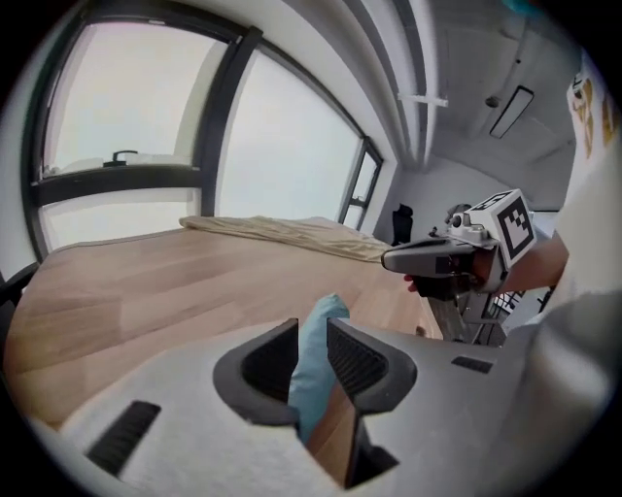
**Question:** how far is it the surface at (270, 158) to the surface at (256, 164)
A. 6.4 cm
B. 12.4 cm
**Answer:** B.

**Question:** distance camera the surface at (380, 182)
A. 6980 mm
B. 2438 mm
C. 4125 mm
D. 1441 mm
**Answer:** B.

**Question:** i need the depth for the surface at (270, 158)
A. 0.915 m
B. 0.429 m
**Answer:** A.

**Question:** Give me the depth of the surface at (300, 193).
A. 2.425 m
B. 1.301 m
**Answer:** B.

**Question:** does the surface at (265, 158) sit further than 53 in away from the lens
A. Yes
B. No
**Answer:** B.

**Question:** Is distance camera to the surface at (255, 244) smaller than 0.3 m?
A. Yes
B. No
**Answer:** B.

